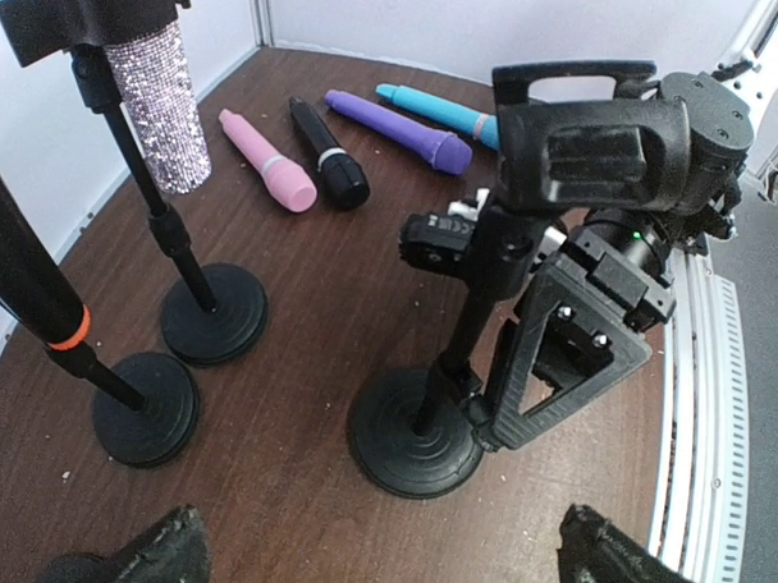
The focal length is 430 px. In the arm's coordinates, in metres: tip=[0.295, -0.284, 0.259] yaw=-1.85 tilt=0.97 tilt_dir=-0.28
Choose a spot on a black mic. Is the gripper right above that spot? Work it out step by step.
Black mic: pixel (133, 26)
Where the gripper would land: (381, 546)
Error right in the picture ≈ -0.109 m
Error up in the picture ≈ 0.173 m
Picture right, in the arm's axes = (cos(yaw), sin(yaw)) = (cos(-1.85), sin(-1.85)) = (-0.276, -0.961)
Picture up, in the arm's axes = (-sin(yaw), cos(yaw)) = (0.961, -0.276)
Move = error right × picture right + error up × picture up = -0.109 × (-0.276, -0.961) + 0.173 × (0.961, -0.276) = (0.196, 0.057) m
Target = tip + move = (0.295, -0.284) + (0.196, 0.057) = (0.491, -0.227) m
Length of the move = √(0.196² + 0.057²) = 0.204 m
Lined up (within 0.02 m)? 0.204 ≥ 0.02, so no
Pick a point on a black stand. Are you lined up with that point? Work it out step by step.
Black stand: pixel (216, 310)
Where the gripper would land: (381, 546)
Error right in the picture ≈ -0.157 m
Error up in the picture ≈ 0.198 m
Picture right, in the arm's axes = (cos(yaw), sin(yaw)) = (cos(-1.85), sin(-1.85)) = (-0.276, -0.961)
Picture up, in the arm's axes = (-sin(yaw), cos(yaw)) = (0.961, -0.276)
Move = error right × picture right + error up × picture up = -0.157 × (-0.276, -0.961) + 0.198 × (0.961, -0.276) = (0.234, 0.096) m
Target = tip + move = (0.295, -0.284) + (0.234, 0.096) = (0.529, -0.188) m
Length of the move = √(0.234² + 0.096²) = 0.253 m
Lined up (within 0.02 m)? 0.253 ≥ 0.02, so no
